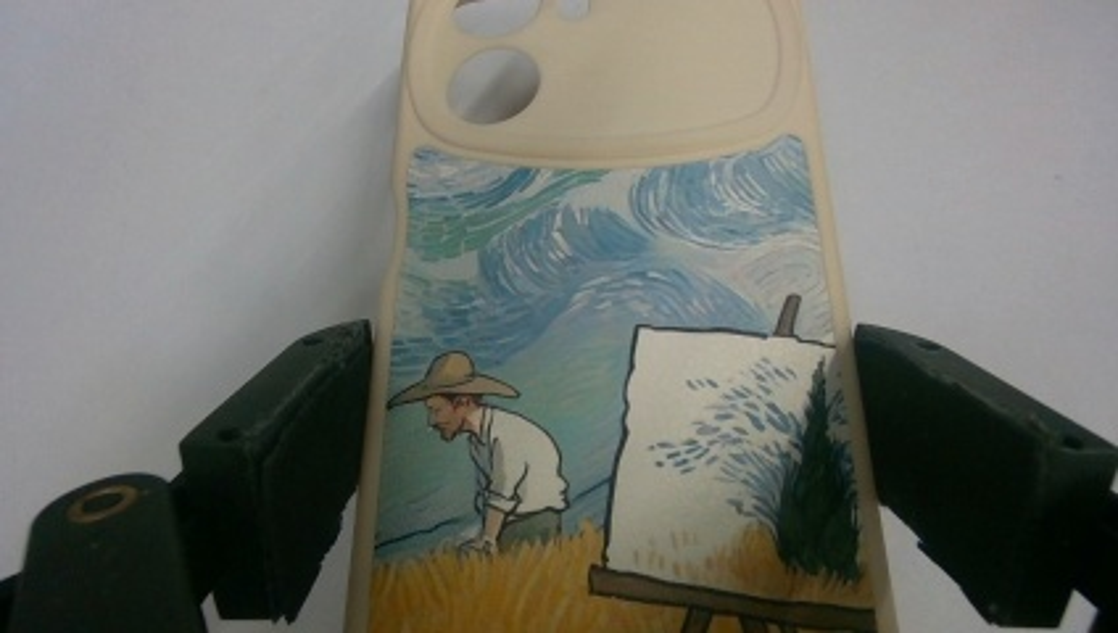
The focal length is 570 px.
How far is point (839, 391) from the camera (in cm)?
8.2
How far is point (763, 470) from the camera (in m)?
0.079
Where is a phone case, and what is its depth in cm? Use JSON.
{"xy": [618, 486], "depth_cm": 7.9}
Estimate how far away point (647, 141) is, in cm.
9.6
